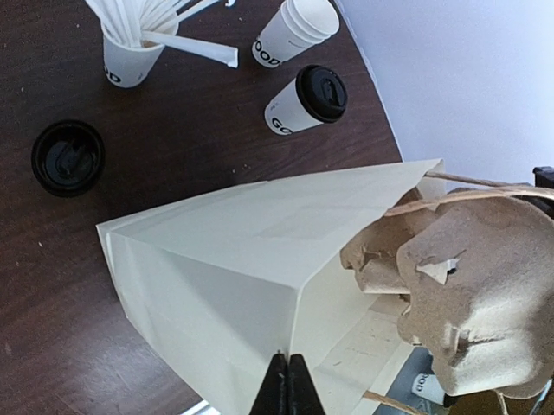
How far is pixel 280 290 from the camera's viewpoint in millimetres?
88

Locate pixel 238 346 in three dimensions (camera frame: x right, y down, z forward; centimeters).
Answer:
(-1.9, 5.4, 11.3)

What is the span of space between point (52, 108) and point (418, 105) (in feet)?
2.450

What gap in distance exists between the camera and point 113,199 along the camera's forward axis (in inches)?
12.41

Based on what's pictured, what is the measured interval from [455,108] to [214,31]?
550mm

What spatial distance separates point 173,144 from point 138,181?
69 mm

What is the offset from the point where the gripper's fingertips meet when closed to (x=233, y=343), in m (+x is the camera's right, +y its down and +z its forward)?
(-0.023, 0.001, 0.022)

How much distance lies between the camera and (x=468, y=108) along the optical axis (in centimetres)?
55.1

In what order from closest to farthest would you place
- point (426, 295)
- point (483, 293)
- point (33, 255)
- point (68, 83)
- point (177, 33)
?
point (483, 293) → point (426, 295) → point (33, 255) → point (68, 83) → point (177, 33)

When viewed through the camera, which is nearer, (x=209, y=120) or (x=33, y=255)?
(x=33, y=255)

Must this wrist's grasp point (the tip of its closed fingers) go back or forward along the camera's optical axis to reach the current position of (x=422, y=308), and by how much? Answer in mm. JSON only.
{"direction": "forward", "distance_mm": 30}

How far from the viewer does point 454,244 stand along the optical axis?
0.122 metres

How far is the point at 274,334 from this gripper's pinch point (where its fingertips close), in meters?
0.014

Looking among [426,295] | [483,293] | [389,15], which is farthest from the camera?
[389,15]

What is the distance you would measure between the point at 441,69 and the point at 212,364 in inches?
28.44

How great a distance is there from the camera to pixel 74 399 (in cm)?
25.0

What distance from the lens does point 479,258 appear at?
106 mm

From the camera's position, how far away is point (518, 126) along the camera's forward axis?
47.8cm

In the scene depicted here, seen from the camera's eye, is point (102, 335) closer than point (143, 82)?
Yes

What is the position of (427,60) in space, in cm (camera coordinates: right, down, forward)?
(34.1, -37.2, 57.4)

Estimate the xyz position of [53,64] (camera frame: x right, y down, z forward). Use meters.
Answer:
(-0.307, -0.201, 0.265)

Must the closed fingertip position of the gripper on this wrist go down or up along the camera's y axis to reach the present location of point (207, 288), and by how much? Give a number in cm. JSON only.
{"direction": "up", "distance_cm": 2.3}

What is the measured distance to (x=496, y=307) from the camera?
0.289 ft

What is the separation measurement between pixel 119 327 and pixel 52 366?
10.8 cm

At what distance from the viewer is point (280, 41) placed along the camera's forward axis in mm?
391

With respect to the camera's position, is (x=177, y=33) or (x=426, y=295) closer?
(x=426, y=295)

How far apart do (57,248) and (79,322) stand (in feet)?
0.303
